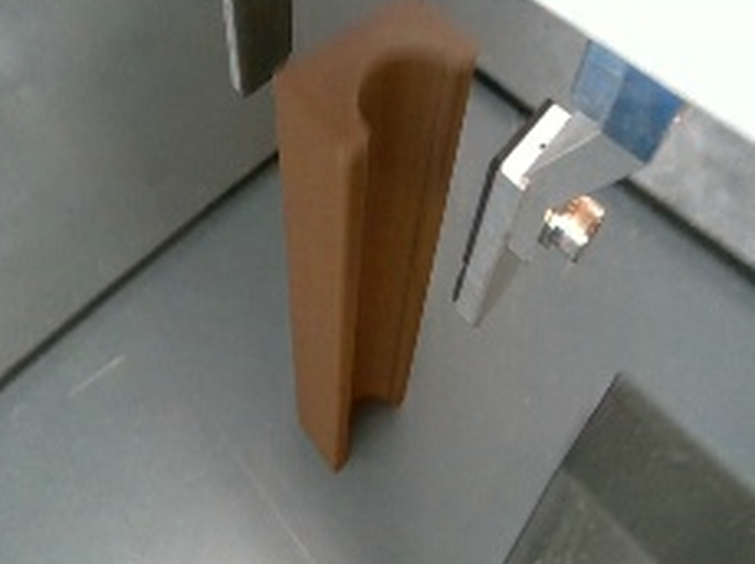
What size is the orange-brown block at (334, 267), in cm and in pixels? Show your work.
True size ~ 14.2 cm
Opposite edges: (302, 419), (389, 9)
Size in the image = sqrt((389 - 302)**2 + (419 - 9)**2) = 419 px
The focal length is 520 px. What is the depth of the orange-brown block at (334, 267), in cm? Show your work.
Depth = focal length * true size / size in the image = 520 * 14.2 / 419 = 17.6 cm
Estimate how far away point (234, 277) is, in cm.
28.6
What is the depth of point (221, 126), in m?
0.30
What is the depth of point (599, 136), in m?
0.09
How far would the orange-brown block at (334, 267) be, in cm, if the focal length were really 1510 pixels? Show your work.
Depth = focal length * true size / size in the image = 1510 * 14.2 / 419 = 51.2 cm
